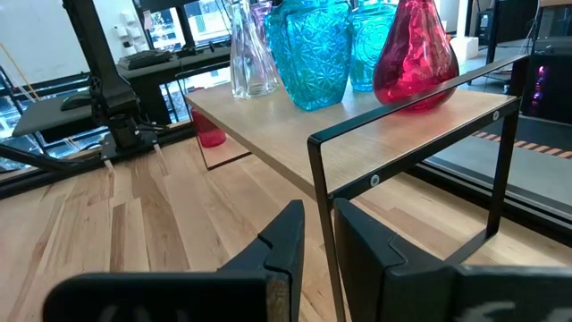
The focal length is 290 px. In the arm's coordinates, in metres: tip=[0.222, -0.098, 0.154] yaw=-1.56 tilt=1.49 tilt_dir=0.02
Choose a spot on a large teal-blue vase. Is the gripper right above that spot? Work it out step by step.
Large teal-blue vase: pixel (308, 26)
Going straight down, the gripper lands: below the picture
Error right in the picture ≈ 0.015 m
Error up in the picture ≈ 0.191 m
Picture right, in the arm's axes = (cos(yaw), sin(yaw)) = (cos(-1.56), sin(-1.56)) = (0.011, -1.000)
Picture up, in the arm's axes = (-sin(yaw), cos(yaw)) = (1.000, 0.011)
Move = error right × picture right + error up × picture up = 0.015 × (0.011, -1.000) + 0.191 × (1.000, 0.011) = (0.191, -0.013) m
Target = tip + move = (0.222, -0.098) + (0.191, -0.013) = (0.413, -0.111) m
Length of the move = √(0.191² + (-0.013)²) = 0.191 m
Lined up (within 0.02 m)? 0.191 ≥ 0.02, so no
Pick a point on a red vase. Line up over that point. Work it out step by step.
Red vase: pixel (417, 63)
Going straight down, the gripper lands: below the picture
Error right in the picture ≈ 0.094 m
Error up in the picture ≈ 0.147 m
Picture right, in the arm's axes = (cos(yaw), sin(yaw)) = (cos(-1.56), sin(-1.56)) = (0.011, -1.000)
Picture up, in the arm's axes = (-sin(yaw), cos(yaw)) = (1.000, 0.011)
Move = error right × picture right + error up × picture up = 0.094 × (0.011, -1.000) + 0.147 × (1.000, 0.011) = (0.148, -0.092) m
Target = tip + move = (0.222, -0.098) + (0.148, -0.092) = (0.370, -0.190) m
Length of the move = √(0.148² + (-0.092)²) = 0.174 m
Already lined up (within 0.02 m)? 0.174 ≥ 0.02, so no
